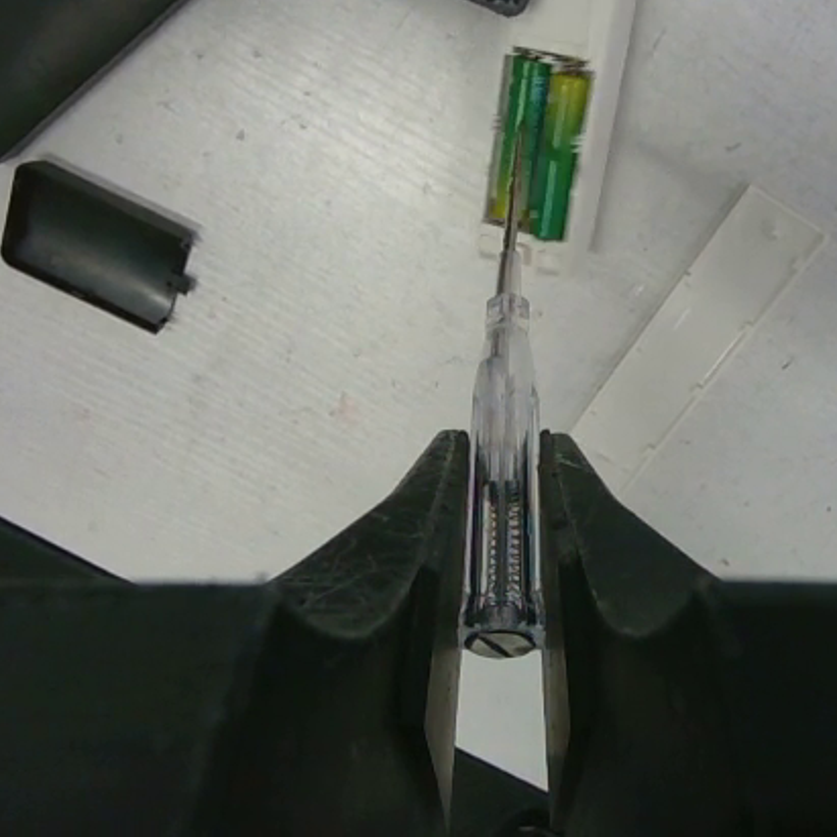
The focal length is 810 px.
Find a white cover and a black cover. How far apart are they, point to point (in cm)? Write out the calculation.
White cover: at (705, 339), depth ≈ 25.2 cm
Black cover: at (94, 247), depth ≈ 25.8 cm
Difference in the image plane ≈ 19.8 cm
Depth difference = 25.8 − 25.2 = 0.6 cm
Total distance = √(difference in the image plane² + depth difference²) = √(19.8² + 0.6²) = 19.8 cm
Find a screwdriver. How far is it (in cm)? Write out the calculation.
Position in the image: (501, 410)
Edges: (471, 417), (538, 417)
Apparent size = 538 − 471 = 67 px
Real size ≈ 1.2 cm
Depth = focal length × real size ÷ apparent size = 810 × 1.2 ÷ 67 = 14.5 cm
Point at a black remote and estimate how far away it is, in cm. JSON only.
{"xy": [33, 23], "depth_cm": 22.3}
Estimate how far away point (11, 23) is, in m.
0.224
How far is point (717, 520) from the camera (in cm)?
28.2
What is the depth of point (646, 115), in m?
0.227
